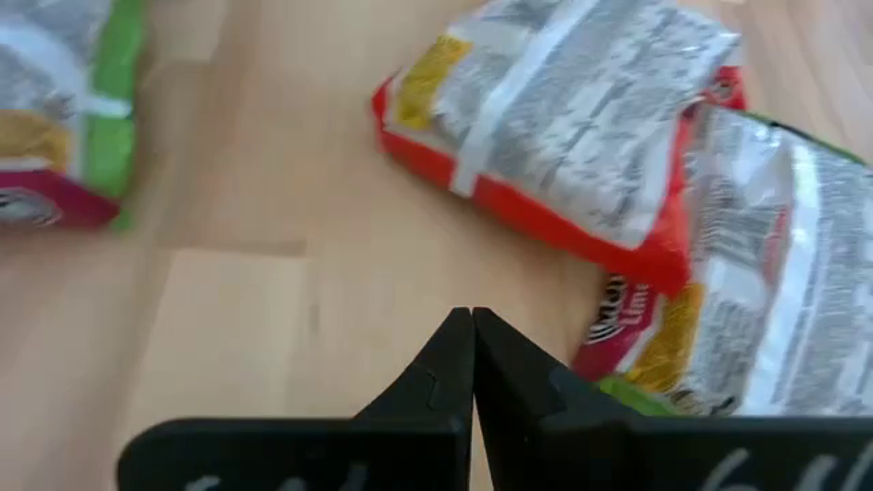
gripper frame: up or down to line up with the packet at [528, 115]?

up

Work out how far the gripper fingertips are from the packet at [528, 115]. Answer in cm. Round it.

7 centimeters

